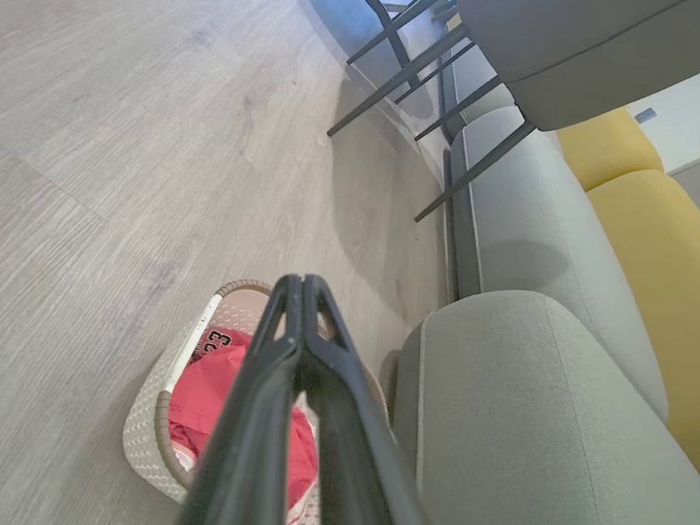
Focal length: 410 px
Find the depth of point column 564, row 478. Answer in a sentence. The camera sees point column 564, row 478 at a depth of 0.514 m.
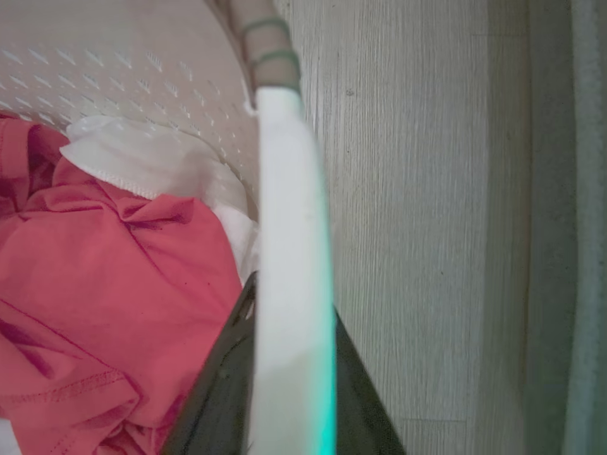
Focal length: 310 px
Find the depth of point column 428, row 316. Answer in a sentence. The camera sees point column 428, row 316 at a depth of 0.270 m.
